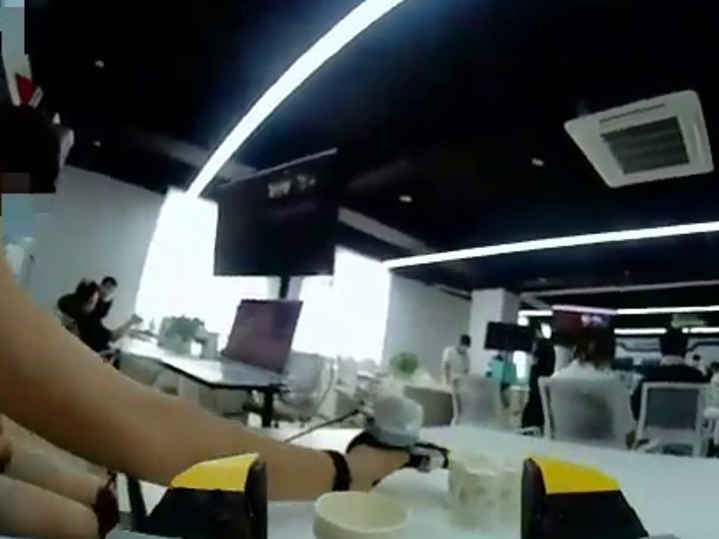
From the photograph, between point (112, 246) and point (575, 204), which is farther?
point (112, 246)

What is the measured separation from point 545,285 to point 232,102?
5258 millimetres

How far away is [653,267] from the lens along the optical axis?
3.967 metres

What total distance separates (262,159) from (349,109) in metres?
1.437

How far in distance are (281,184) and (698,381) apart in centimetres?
248.8

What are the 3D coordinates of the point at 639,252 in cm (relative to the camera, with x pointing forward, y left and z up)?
(377.2, -358.7, 29.5)

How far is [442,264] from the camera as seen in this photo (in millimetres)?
5793

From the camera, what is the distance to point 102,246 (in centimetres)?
395.0

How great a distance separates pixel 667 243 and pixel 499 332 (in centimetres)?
247.0

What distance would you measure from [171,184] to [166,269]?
1205mm

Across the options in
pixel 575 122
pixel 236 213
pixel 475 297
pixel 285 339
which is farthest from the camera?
pixel 475 297

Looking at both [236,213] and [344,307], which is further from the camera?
[344,307]

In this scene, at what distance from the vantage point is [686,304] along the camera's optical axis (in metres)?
3.972

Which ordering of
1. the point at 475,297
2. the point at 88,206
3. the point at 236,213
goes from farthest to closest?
1. the point at 475,297
2. the point at 88,206
3. the point at 236,213

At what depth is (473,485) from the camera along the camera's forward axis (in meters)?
0.408

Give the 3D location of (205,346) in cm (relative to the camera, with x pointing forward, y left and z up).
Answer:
(263.7, 120.1, -57.2)

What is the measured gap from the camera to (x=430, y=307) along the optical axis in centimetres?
632.5

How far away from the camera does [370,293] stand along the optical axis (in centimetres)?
609.3

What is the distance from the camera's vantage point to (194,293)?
4.649m

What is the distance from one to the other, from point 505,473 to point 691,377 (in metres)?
2.187

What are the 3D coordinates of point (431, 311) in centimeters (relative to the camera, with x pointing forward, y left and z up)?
(633.4, -126.2, -72.6)

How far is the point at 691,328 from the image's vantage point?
3.943 metres

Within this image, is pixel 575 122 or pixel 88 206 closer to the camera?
pixel 575 122
